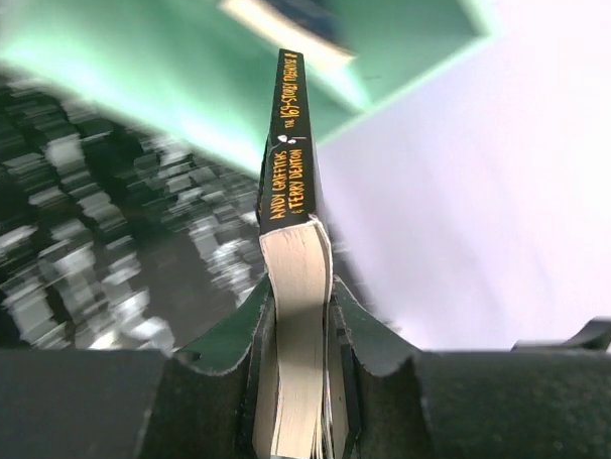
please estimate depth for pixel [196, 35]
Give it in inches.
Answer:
about 22.1 in
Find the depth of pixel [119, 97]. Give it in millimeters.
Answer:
about 425 mm
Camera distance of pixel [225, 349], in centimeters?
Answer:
about 7.8 cm
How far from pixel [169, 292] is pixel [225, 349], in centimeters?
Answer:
about 34.1 cm
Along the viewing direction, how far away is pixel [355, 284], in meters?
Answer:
about 0.674 m
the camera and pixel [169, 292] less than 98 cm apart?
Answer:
yep
